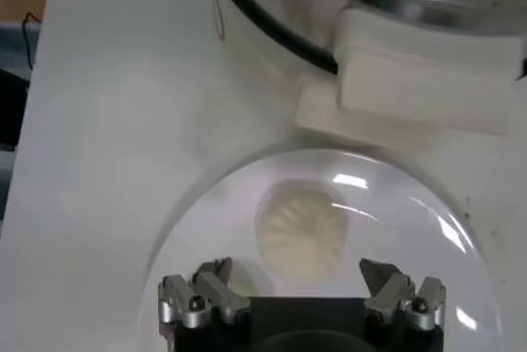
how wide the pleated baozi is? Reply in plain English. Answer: Approximately 8 cm.
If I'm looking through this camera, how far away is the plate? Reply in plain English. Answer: The depth is 32 cm.
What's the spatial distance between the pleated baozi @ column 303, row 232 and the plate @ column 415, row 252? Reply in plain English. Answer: My estimate is 11 cm.
